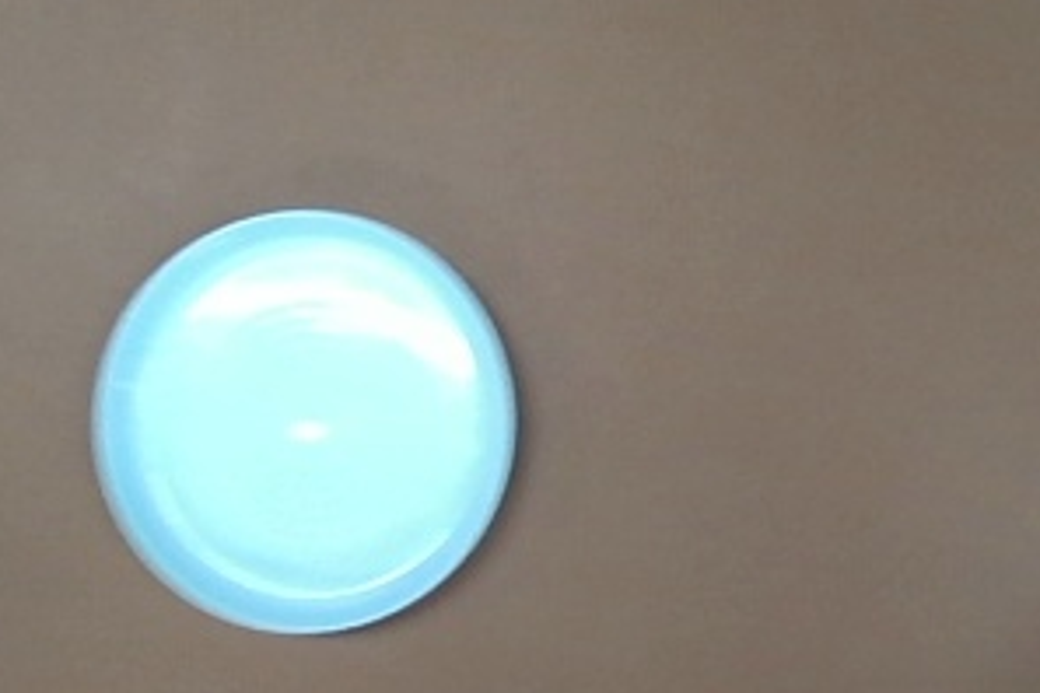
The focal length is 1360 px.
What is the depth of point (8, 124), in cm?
61.7
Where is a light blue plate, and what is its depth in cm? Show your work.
Position in the image: (306, 421)
Edges: (304, 211), (304, 631)
Apparent size = 631 - 211 = 420 px
Real size ~ 18.5 cm
Depth = focal length * real size / apparent size = 1360 * 18.5 / 420 = 59.9 cm
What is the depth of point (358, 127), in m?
0.60
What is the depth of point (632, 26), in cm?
59.2
